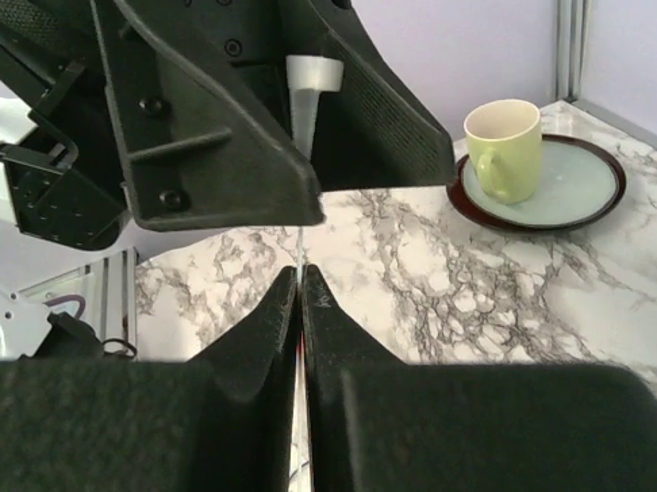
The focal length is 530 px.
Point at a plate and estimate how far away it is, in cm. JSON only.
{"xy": [581, 187], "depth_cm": 62.0}
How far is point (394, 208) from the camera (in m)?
0.715
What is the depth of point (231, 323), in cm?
62.2
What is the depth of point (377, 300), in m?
0.593
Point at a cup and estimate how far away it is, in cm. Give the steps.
Pixel: (503, 129)
Edge pixels: (500, 101), (508, 203)
Size in pixels = sqrt((508 - 500)**2 + (203 - 101)**2) = 102 px
Actual size ~ 12.0 cm
Distance from the camera = focal length * actual size / size in pixels = 530 * 12.0 / 102 = 62.4 cm
